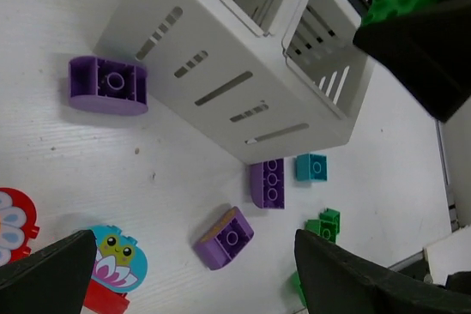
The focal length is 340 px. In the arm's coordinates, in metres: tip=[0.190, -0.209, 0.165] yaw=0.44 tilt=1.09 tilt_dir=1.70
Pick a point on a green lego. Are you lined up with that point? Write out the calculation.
Green lego: pixel (393, 3)
Going straight down, the gripper lands at: (113, 238)
Gap right in the picture ≈ 0.125 m
Gap up in the picture ≈ 0.142 m
Picture right, in the arm's axes = (cos(yaw), sin(yaw)) = (cos(0.44), sin(0.44)) = (0.905, 0.426)
Picture up, in the arm's axes = (-sin(yaw), cos(yaw)) = (-0.426, 0.905)
Move = gap right * picture right + gap up * picture up = 0.125 * (0.905, 0.426) + 0.142 * (-0.426, 0.905) = (0.053, 0.182) m
New position = tip + move = (0.190, -0.209) + (0.053, 0.182) = (0.243, -0.027) m
Distance to move = sqrt(0.053^2 + 0.182^2) = 0.190 m
Lined up (within 0.02 m)? 0.190 >= 0.02, so no
